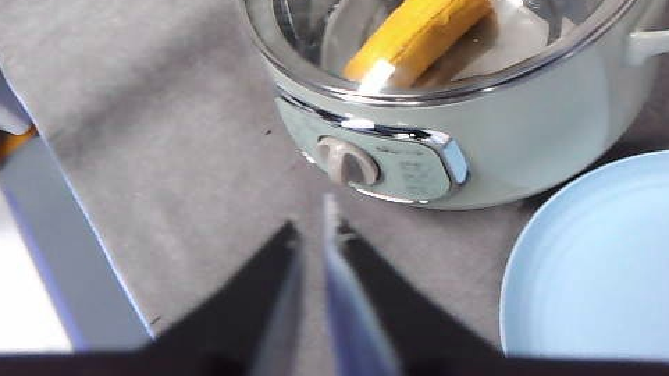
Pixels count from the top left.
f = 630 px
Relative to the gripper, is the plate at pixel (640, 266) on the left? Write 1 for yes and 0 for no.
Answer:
0
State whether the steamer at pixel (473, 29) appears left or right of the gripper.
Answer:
right
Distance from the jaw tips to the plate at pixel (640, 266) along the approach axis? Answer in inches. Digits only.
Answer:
7.0
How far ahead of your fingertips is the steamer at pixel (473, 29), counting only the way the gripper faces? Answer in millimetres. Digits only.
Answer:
291
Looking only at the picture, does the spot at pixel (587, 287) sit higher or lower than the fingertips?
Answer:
lower
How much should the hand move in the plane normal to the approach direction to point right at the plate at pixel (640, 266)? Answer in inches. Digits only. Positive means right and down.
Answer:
[7.1, 5.3]
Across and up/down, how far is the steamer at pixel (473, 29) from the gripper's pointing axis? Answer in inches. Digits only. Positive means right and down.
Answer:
[4.1, 1.1]
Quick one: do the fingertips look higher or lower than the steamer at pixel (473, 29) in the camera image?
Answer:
lower
